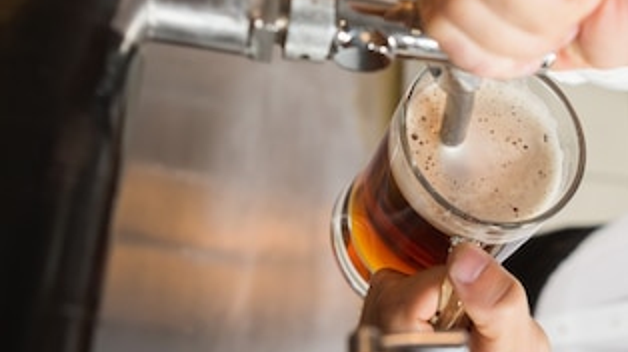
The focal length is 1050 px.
What's the depth to the pint glass in millimetres?
594
Tell me which of the spot at (x=19, y=207) and the spot at (x=271, y=205) sits nearer to the lens.
spot at (x=19, y=207)
Is the spot at (x=65, y=85) nearer to the point the photo was taken from than the spot at (x=187, y=105)?
Yes
